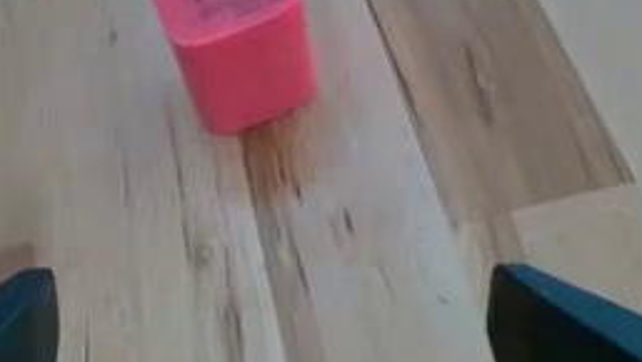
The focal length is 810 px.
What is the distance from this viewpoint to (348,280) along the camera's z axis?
0.625ft

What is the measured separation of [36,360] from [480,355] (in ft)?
0.36

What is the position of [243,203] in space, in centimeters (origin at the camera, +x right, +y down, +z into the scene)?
(-2.0, 0.6, 20.4)

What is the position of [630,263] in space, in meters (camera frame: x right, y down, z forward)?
(0.067, 0.018, 0.187)

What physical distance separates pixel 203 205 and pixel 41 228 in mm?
44

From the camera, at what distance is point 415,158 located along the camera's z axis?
206 millimetres

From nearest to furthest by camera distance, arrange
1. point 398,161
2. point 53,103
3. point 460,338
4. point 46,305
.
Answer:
1. point 46,305
2. point 460,338
3. point 398,161
4. point 53,103

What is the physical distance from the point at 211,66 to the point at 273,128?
31 millimetres

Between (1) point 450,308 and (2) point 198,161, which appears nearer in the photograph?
(1) point 450,308

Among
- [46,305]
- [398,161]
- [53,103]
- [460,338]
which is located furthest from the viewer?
[53,103]

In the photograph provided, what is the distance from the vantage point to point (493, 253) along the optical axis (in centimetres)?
19.1

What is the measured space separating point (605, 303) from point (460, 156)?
11.0 centimetres

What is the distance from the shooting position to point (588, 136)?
0.20 meters

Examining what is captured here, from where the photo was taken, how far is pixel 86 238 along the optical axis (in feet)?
0.67

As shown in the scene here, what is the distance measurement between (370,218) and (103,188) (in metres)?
0.07

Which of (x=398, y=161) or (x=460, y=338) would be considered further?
(x=398, y=161)

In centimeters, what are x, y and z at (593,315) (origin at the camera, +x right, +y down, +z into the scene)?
(2.9, 1.5, 9.3)

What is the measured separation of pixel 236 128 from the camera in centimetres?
21.3

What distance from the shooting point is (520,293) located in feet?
0.34

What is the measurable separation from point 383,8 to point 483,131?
0.163 ft

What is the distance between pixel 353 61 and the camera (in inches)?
8.82

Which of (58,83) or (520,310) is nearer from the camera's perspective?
(520,310)

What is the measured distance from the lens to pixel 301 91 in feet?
0.70
